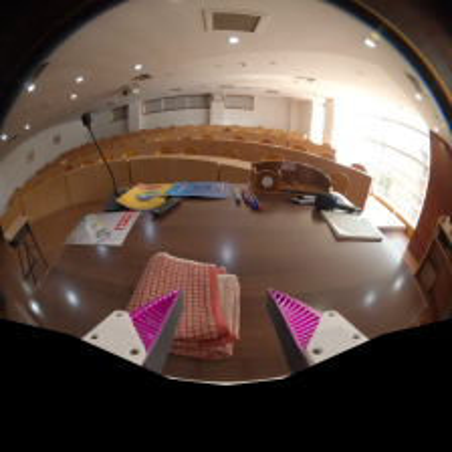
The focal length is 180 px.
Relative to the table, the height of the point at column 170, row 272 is 4 centimetres.
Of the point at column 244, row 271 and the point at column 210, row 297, the point at column 244, row 271 is lower.
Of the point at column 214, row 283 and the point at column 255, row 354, the point at column 214, row 283 is higher.
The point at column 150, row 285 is 4 centimetres above the table.
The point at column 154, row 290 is 4 centimetres above the table.
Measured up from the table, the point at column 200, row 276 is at 3 centimetres.
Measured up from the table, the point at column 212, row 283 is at 3 centimetres.
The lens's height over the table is 29 centimetres.
